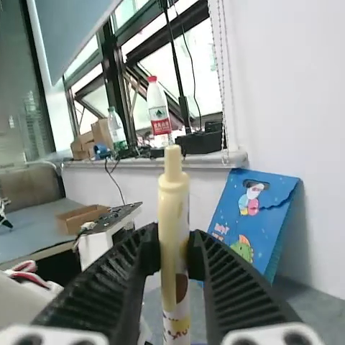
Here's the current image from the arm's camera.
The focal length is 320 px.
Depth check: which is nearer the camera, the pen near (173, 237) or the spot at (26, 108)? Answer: the pen near (173, 237)
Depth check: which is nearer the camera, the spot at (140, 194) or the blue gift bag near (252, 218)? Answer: the blue gift bag near (252, 218)
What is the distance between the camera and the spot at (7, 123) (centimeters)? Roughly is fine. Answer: 246 cm
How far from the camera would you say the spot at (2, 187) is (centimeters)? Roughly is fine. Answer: 245 cm
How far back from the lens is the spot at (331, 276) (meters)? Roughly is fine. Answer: 0.58 m
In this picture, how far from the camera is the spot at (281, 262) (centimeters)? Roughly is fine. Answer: 67 cm
